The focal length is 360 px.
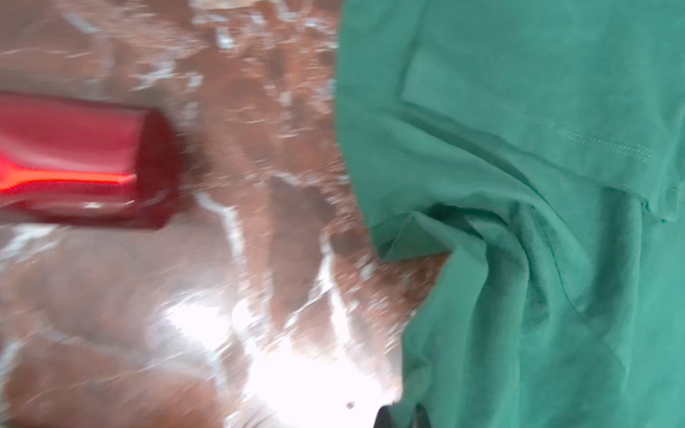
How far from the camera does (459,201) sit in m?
0.18

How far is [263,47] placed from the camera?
0.19 meters

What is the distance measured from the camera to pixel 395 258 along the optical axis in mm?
191

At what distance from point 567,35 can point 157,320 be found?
254 mm

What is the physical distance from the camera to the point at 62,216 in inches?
5.91

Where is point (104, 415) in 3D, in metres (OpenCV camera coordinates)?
(-0.109, 0.089, 0.189)

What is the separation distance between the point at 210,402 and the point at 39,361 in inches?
2.97

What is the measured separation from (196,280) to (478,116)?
0.538ft

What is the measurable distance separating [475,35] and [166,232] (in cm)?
18.4

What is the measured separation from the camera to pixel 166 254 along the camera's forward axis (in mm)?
189

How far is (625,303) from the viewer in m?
0.18

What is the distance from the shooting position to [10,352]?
187 mm

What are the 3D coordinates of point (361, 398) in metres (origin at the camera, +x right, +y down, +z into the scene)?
(0.011, 0.093, 0.193)

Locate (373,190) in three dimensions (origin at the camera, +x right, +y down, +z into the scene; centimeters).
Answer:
(1.7, -1.1, 18.8)

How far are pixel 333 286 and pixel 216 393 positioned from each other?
0.07 m

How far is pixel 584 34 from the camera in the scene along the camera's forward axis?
18.4 cm

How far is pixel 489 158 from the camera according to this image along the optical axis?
0.19 meters

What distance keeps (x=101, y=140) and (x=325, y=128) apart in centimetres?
9.1
